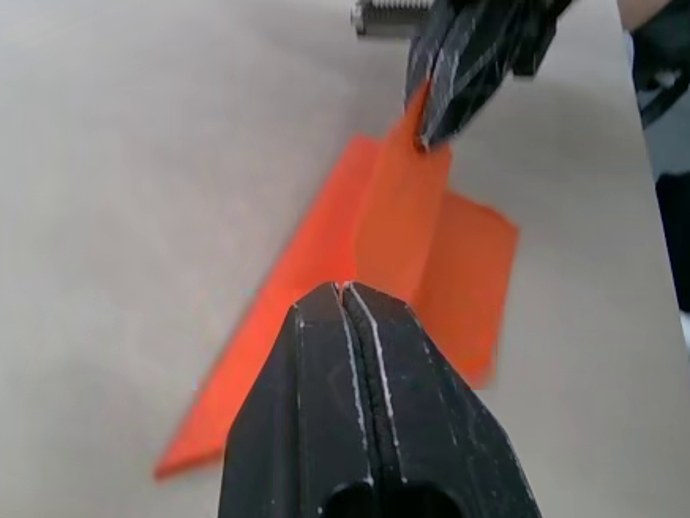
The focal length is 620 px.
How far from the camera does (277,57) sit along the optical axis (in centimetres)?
24.8

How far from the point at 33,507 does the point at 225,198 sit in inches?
4.09

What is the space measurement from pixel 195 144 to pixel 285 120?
37mm

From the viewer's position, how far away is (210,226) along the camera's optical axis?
0.609 ft

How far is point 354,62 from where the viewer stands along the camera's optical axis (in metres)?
0.261

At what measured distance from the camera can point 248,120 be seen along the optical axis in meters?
0.221

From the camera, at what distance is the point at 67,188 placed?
0.178 meters

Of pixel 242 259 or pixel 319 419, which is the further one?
pixel 242 259

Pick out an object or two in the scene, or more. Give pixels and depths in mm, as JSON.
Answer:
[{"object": "paper", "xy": [333, 225], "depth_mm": 204}]

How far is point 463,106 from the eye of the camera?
20.8 cm

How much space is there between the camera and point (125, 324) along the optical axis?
157 mm

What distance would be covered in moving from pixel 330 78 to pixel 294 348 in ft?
0.637

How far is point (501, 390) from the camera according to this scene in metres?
0.185

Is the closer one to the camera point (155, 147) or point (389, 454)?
point (389, 454)

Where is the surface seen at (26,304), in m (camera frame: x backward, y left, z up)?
(-0.151, 0.081, -0.011)

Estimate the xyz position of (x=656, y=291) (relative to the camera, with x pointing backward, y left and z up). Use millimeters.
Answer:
(-236, -113, -12)

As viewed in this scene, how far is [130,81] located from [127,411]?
0.415 feet
